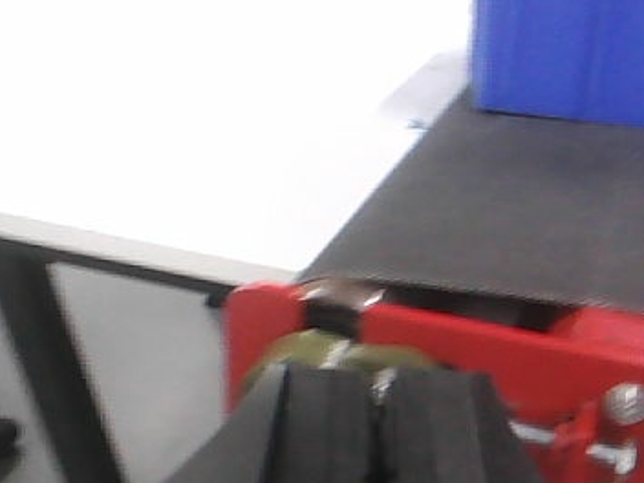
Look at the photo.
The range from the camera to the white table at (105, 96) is 32.4 inches.
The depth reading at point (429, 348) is 15.7 inches.
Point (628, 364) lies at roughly 14.6 inches from the camera.
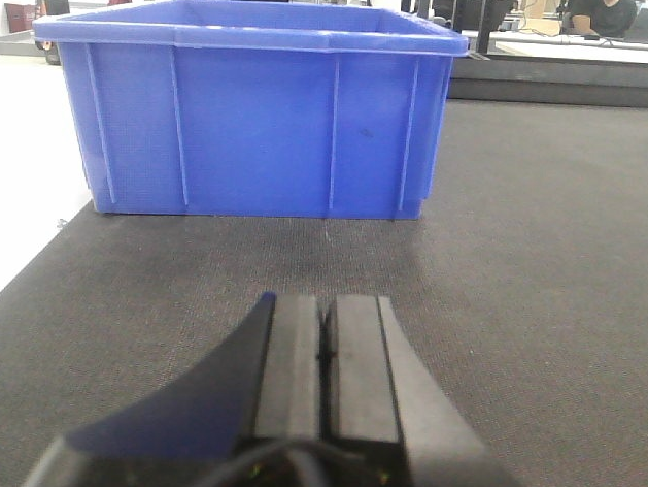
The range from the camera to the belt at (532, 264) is 17.1 inches.
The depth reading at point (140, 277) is 15.1 inches.
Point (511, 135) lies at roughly 31.9 inches from the camera.
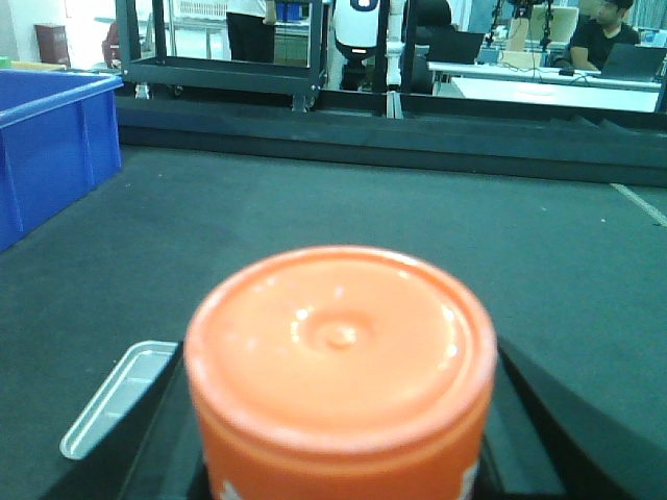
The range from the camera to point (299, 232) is 31.5 inches.
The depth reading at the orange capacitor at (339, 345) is 3.2 inches.
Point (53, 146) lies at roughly 30.2 inches from the camera.
